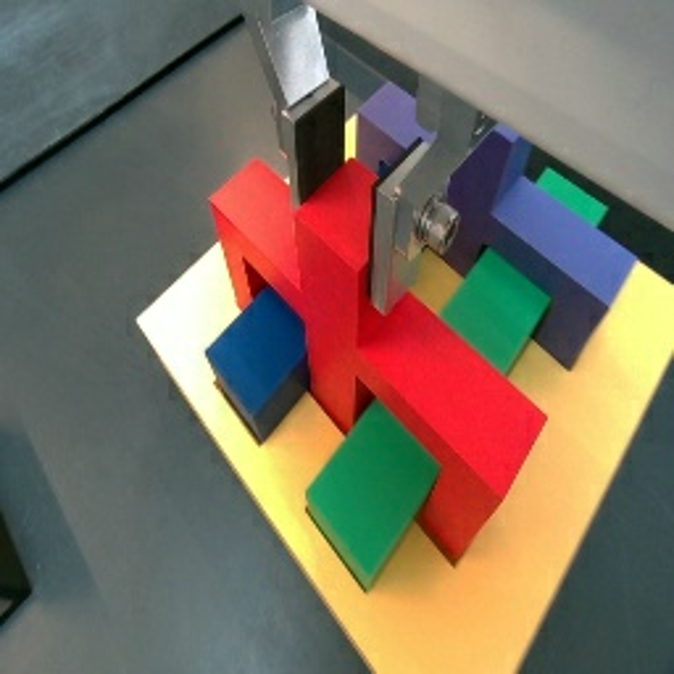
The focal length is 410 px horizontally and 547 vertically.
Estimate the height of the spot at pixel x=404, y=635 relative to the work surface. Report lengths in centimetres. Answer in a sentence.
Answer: Its height is 5.5 centimetres.
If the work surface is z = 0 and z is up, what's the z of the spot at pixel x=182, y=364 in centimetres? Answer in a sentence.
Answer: Its height is 5.4 centimetres.
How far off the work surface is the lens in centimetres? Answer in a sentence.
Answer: It's 25.3 centimetres up.
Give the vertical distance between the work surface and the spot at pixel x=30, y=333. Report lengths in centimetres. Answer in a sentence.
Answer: It's 0.0 centimetres up.
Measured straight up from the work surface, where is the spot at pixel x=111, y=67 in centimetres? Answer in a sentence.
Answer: Its height is 2.1 centimetres.
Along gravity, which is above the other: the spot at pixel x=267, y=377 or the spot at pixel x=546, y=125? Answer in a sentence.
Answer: It's the spot at pixel x=546, y=125.
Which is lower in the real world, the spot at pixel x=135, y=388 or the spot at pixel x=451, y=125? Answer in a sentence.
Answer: It's the spot at pixel x=135, y=388.
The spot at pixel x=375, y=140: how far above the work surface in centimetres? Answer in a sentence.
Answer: It's 8.3 centimetres up.
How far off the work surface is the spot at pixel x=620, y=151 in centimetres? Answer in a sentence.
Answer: Its height is 21.0 centimetres.
